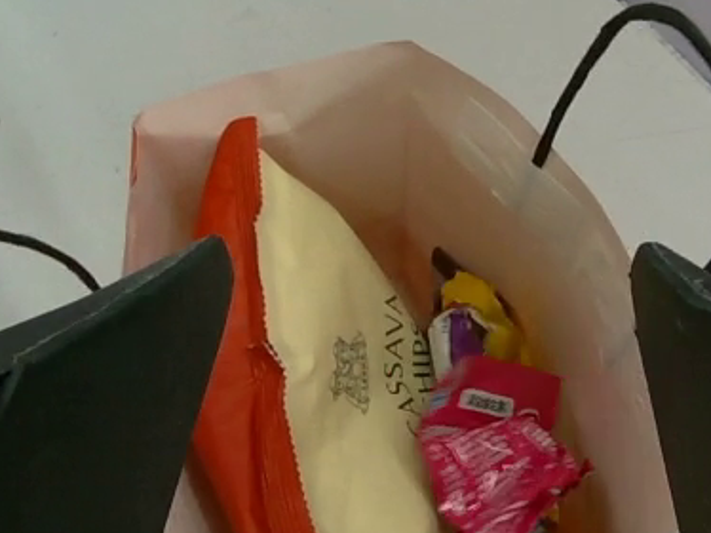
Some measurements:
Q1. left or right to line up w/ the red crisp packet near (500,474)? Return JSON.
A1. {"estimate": "right"}

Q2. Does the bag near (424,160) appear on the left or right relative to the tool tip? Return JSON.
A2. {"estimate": "left"}

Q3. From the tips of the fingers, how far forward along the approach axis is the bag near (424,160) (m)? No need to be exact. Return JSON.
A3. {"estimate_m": 0.14}

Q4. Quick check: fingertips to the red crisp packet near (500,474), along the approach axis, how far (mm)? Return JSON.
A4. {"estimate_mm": 7}

